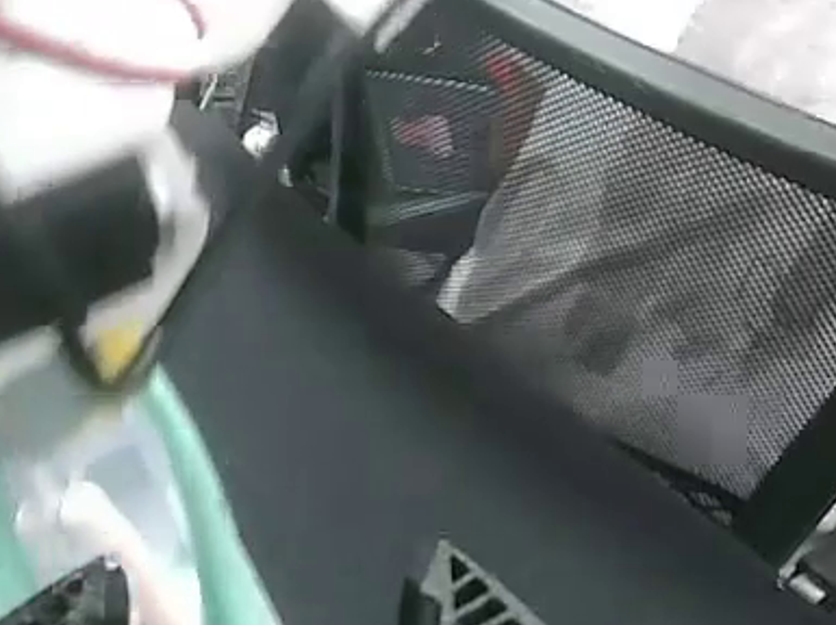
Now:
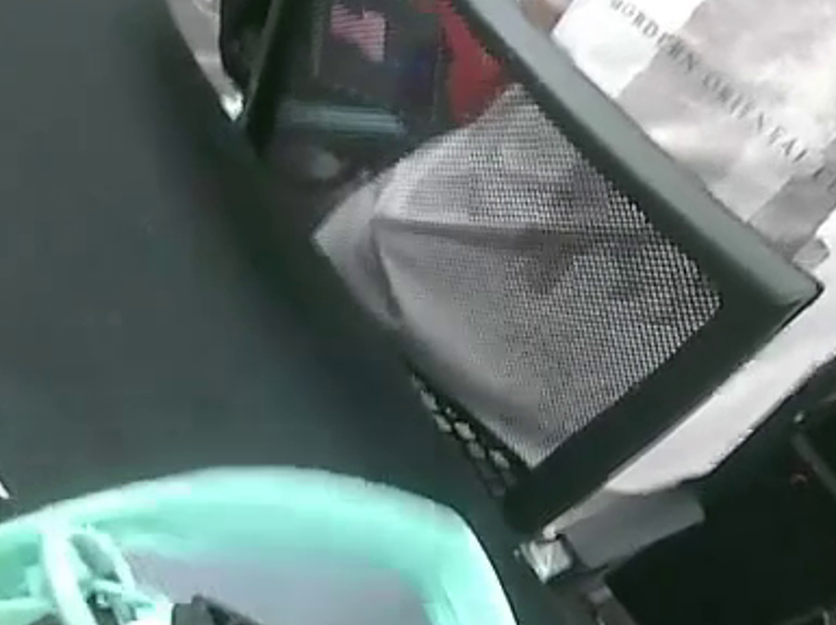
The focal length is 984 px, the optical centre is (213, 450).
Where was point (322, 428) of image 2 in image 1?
[498, 507]
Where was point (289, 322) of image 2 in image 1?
[431, 406]
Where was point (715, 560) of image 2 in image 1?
out of view
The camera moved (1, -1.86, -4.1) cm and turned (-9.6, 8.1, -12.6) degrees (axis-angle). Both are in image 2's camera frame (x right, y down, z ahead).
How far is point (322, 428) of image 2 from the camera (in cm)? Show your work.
Match in image 1: (498, 507)
Lens distortion: small
Without the rotation = (498, 507) rotated by (9.6, -8.1, 12.6) degrees = (352, 388)
Parallax in y = 388 − 428 = -40 px
Pixels from centre = 388 − 450 = -62 px
Depth = (focal length × move down − pixels from centre × move ahead) ÷ parallax = (984 × (-1.86) − (-62) × (-4.1)) ÷ (-40) = (-1830.24 − 254.2) ÷ (-40) = -2084.44 ÷ (-40) = 52.1 cm
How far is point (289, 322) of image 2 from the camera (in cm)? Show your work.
Match in image 1: (431, 406)
Lens distortion: small
Without the rotation = (431, 406) rotated by (9.6, -8.1, 12.6) degrees = (314, 276)
Parallax in y = 276 − 322 = -46 px
Pixels from centre = 276 − 450 = -174 px
Depth = (focal length × move down − pixels from centre × move ahead) ÷ parallax = (984 × (-1.86) − (-174) × (-4.1)) ÷ (-46) = (-1830.24 − 713.4) ÷ (-46) = -2543.64 ÷ (-46) = 55.3 cm
